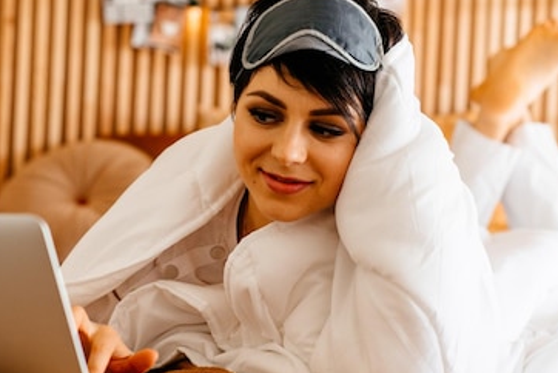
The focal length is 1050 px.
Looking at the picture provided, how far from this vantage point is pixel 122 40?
12.6 ft

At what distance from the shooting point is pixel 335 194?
4.59ft

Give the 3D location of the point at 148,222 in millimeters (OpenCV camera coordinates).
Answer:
(-185, 52, 1486)

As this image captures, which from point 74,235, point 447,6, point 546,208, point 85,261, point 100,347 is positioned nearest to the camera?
point 100,347

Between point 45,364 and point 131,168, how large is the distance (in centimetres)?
258

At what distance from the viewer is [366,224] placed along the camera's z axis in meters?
1.30

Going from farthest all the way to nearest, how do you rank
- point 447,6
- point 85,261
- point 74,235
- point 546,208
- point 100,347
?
point 447,6
point 74,235
point 546,208
point 85,261
point 100,347

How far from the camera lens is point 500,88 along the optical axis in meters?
2.49

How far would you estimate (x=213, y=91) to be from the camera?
394 cm

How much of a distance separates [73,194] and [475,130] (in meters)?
1.55

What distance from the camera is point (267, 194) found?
1.39 metres

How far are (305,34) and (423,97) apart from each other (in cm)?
287

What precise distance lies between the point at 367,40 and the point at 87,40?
2.58 metres

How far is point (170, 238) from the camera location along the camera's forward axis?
1.47 m

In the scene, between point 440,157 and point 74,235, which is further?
point 74,235

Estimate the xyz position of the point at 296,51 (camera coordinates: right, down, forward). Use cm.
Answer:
(2, -17, 133)

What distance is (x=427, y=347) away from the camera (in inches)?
48.7

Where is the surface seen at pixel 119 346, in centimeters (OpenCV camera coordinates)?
(-19, 19, 124)

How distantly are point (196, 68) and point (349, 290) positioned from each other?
267cm

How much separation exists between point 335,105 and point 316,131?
0.05 m

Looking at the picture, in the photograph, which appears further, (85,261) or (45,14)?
(45,14)

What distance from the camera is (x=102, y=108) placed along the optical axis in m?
3.83

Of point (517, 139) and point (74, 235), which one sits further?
point (74, 235)
